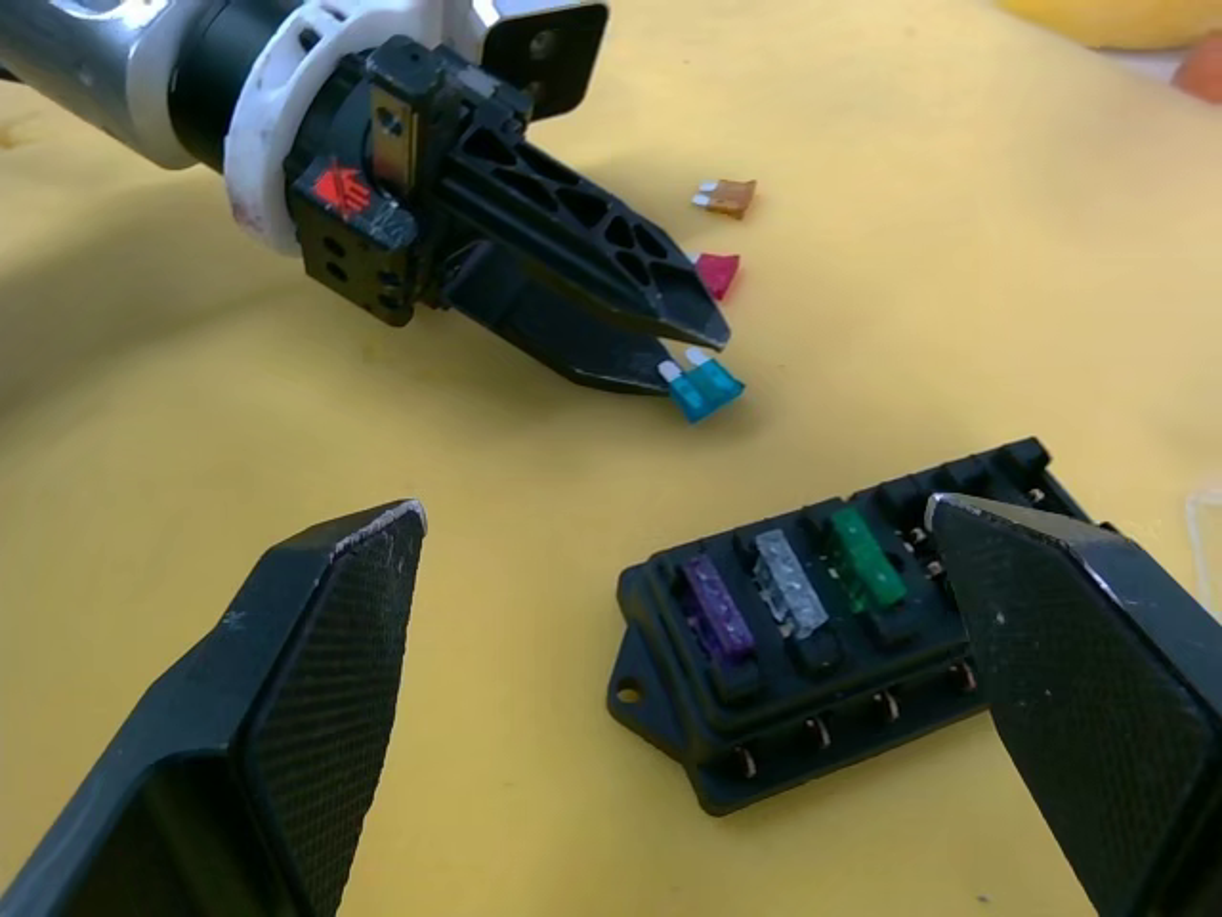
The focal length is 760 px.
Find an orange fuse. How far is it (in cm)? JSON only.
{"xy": [730, 193], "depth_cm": 27.4}
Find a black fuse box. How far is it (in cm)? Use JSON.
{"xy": [852, 623], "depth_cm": 14.8}
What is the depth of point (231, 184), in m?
0.178
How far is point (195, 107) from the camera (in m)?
0.182
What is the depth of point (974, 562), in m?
0.095
